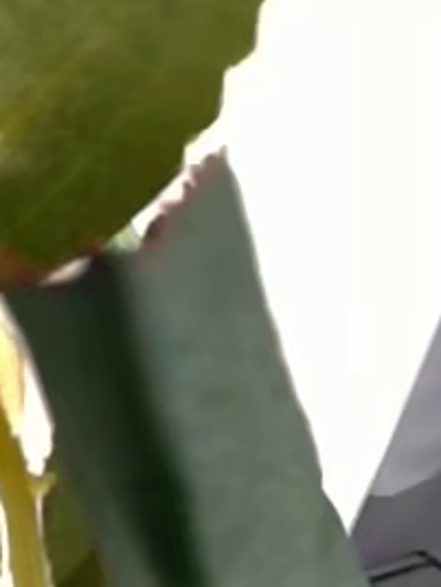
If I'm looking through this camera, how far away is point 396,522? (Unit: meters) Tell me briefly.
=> Along the camera's viewing axis, point 396,522 is 2.727 m out.
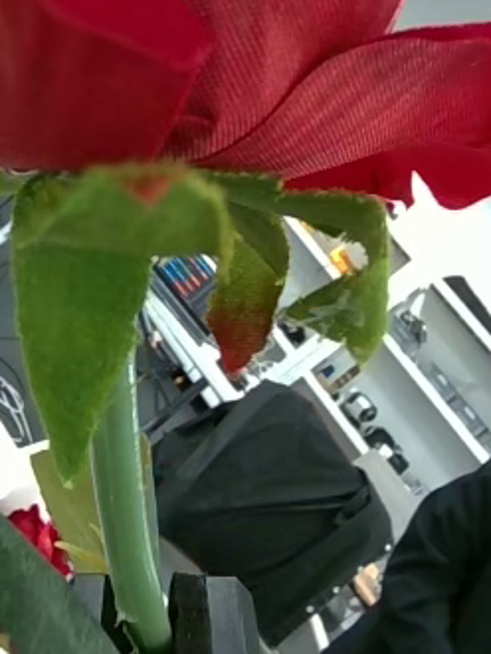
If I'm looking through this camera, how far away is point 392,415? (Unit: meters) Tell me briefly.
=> Along the camera's viewing axis, point 392,415 is 5.262 m out.
